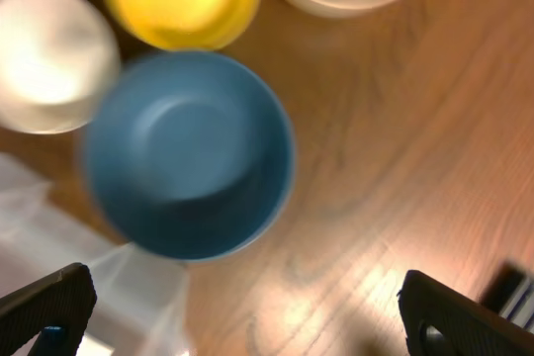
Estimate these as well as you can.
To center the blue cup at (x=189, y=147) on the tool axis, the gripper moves 5.4cm left and 3.4cm down.
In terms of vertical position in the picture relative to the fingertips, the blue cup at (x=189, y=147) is further up.
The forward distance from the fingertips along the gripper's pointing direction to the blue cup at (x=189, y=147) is 22.7cm.
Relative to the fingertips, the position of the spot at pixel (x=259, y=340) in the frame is lower.
